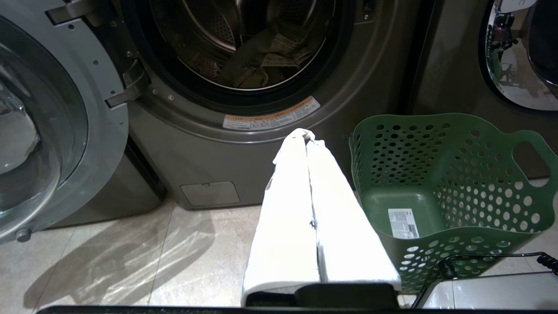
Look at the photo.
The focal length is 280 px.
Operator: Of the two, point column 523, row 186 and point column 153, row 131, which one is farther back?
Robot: Point column 153, row 131 is farther.
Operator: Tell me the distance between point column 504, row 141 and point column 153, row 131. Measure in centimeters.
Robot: Looks like 76.9 centimeters.
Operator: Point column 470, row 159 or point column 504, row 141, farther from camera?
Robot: Point column 470, row 159 is more distant.
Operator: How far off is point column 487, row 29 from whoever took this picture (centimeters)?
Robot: It's 51.8 centimeters away.
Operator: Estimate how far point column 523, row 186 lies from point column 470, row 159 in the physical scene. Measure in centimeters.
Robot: 15.2 centimeters
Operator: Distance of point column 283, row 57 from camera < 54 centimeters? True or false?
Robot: False
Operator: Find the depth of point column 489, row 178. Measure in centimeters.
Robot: Maybe 63.0 centimeters.
